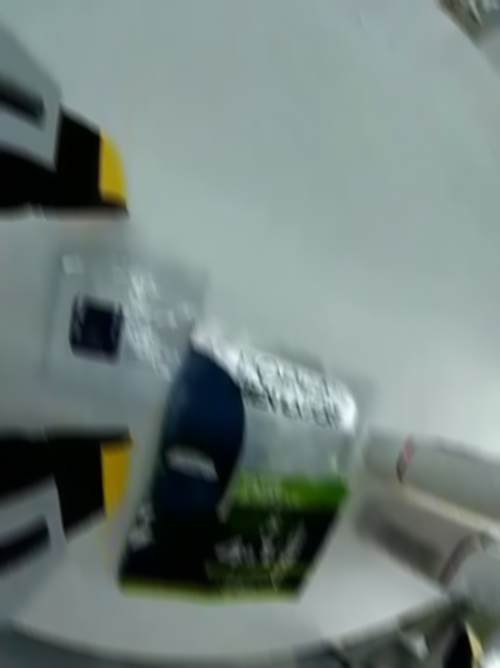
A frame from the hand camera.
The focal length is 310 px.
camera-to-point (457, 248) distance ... 21.8 centimeters
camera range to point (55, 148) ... 5.9 centimeters
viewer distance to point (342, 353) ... 16.9 centimeters
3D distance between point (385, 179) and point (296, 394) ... 15.6 centimeters
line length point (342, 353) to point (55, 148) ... 16.1 centimeters
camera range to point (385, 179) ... 18.4 centimeters
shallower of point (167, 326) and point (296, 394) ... point (167, 326)
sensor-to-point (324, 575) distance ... 17.3 centimeters
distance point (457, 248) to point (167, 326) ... 23.9 centimeters
